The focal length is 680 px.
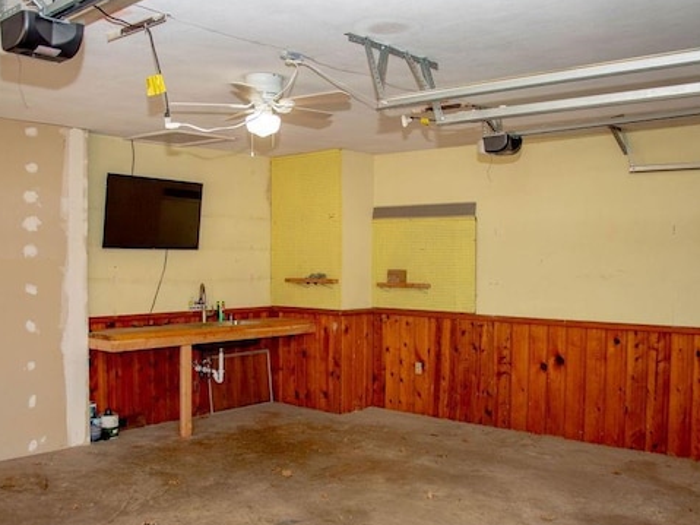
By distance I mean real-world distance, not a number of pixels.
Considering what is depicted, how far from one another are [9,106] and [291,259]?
2990 mm

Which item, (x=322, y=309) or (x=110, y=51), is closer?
(x=110, y=51)

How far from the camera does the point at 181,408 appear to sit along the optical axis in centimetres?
538

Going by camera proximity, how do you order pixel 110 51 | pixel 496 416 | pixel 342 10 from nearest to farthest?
pixel 342 10, pixel 110 51, pixel 496 416

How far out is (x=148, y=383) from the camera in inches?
228

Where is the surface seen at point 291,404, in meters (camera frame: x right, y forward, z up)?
(-0.57, 6.64, -1.39)

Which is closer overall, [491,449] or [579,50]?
[579,50]

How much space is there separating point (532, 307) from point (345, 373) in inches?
71.1

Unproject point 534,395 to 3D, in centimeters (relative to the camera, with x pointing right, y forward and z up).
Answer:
(151, 559, -109)

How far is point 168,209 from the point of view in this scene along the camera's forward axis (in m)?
5.81

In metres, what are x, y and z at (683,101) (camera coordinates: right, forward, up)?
(2.10, 4.33, 1.01)

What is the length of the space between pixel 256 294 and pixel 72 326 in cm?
200

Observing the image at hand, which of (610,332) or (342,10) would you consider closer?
(342,10)

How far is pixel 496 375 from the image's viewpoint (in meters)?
5.80

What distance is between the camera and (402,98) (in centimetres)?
320

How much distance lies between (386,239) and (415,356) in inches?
45.3

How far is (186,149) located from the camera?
6.05m

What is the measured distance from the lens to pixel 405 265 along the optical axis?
6.42 m

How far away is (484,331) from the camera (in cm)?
588

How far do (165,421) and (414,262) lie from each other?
2652 mm

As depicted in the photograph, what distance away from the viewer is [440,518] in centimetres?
375

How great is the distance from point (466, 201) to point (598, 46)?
9.24 feet

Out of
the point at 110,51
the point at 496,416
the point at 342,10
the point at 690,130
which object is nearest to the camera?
the point at 342,10
